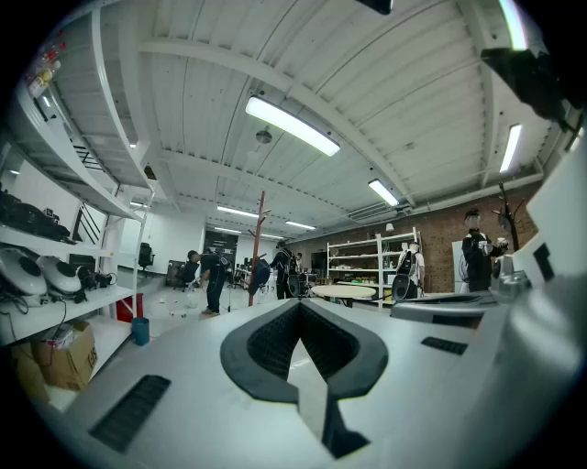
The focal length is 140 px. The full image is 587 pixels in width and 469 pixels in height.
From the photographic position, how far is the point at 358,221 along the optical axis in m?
4.187

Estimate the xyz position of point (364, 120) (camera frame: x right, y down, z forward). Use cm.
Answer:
(85.3, -142.2, 134.3)

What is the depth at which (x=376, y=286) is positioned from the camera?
10.538 feet

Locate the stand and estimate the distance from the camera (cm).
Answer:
[257, 237], 105.1 cm

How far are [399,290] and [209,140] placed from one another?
4.118 meters

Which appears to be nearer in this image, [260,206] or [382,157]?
[260,206]

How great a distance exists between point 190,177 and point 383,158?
13.085 ft

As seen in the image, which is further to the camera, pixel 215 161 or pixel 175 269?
pixel 175 269

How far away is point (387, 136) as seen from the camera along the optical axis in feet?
4.921

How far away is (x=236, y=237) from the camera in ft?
17.834

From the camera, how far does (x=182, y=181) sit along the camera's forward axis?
2808 millimetres

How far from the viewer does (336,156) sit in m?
2.079

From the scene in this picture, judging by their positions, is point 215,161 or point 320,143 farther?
point 215,161

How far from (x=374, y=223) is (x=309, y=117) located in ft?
12.185

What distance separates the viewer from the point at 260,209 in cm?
110.7

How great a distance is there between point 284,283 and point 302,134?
105.86 inches

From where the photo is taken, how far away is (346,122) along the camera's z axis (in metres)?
1.352

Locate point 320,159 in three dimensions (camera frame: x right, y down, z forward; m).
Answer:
(0.413, -1.267, 2.189)
